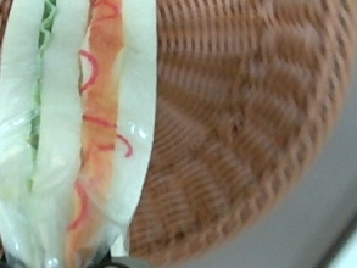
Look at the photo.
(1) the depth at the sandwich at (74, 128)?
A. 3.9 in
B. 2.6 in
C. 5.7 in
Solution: C
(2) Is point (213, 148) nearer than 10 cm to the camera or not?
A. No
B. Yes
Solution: A
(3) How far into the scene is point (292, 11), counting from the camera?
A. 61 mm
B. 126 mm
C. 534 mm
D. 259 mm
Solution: D
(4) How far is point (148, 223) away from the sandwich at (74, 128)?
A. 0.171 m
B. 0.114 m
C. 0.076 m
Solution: A
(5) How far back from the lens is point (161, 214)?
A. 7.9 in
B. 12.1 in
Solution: B
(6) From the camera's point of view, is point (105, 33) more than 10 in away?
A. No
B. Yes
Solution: A
